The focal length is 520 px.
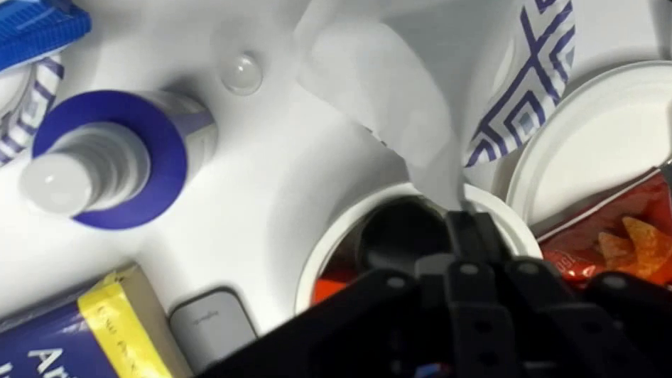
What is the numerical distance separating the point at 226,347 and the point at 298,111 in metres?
0.159

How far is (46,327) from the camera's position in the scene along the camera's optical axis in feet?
0.955

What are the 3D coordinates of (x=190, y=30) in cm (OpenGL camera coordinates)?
(-8.4, 9.2, -30.9)

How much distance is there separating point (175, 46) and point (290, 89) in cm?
7.0

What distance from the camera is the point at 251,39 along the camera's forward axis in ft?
1.031

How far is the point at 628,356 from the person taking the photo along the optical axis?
3.39 inches

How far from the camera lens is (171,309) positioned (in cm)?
34.1

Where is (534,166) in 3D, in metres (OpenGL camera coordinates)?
(0.133, 0.015, -0.341)

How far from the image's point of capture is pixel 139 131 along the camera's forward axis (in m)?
0.195

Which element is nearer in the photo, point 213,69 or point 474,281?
point 474,281

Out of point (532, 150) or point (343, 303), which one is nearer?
point (343, 303)

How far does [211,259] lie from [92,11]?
159 mm

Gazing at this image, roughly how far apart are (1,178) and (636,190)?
0.403 m

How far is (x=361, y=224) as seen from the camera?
0.285m

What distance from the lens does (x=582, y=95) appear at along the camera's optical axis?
0.334m

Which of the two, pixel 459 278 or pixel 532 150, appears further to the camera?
pixel 532 150

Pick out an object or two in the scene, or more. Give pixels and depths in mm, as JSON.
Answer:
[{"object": "purple spray bottle", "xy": [121, 159], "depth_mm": 177}, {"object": "purple-and-white patterned plate", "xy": [546, 38], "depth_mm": 305}]

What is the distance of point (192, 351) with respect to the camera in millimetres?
340
